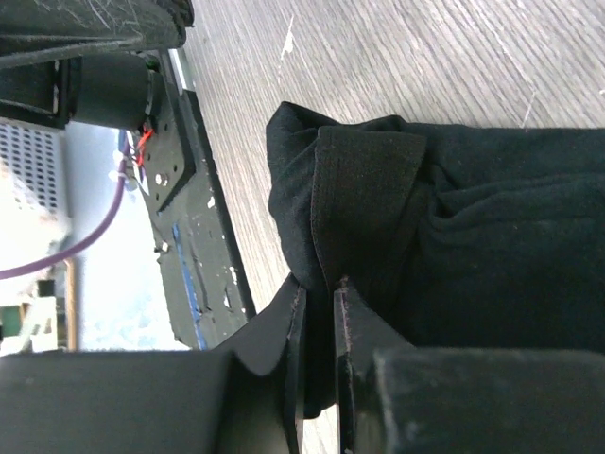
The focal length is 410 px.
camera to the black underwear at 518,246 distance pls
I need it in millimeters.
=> Approximately 113 millimeters.
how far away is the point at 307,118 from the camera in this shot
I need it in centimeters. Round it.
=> Roughly 14 centimeters from the viewpoint.
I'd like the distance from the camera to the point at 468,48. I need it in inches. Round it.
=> About 6 inches.
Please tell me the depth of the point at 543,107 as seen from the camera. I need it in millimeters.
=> Looks like 125 millimeters.
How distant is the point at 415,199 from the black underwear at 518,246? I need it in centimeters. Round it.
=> 4 centimeters or so.
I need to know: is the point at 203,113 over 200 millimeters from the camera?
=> yes
